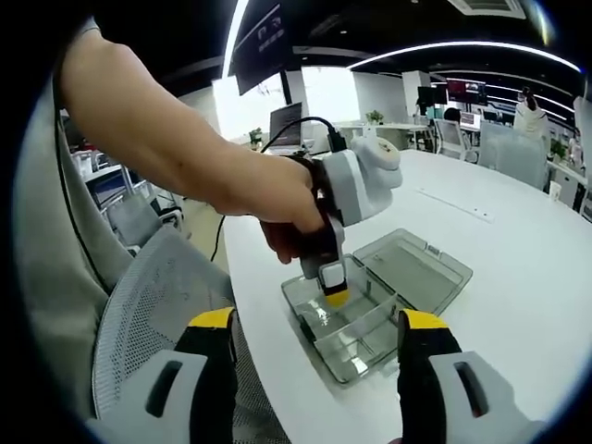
<question>Say the depth of the spot at pixel (343, 284).
(A) 202 millimetres
(B) 338 millimetres</question>
<answer>(A) 202 millimetres</answer>
<question>So which is further, the spot at pixel (277, 293) or the spot at pixel (323, 90)?
(A) the spot at pixel (277, 293)
(B) the spot at pixel (323, 90)</question>
<answer>(B) the spot at pixel (323, 90)</answer>
<question>Which one is less deep in the scene, the spot at pixel (378, 148) or the spot at pixel (189, 257)?
(A) the spot at pixel (378, 148)
(B) the spot at pixel (189, 257)</question>
<answer>(A) the spot at pixel (378, 148)</answer>
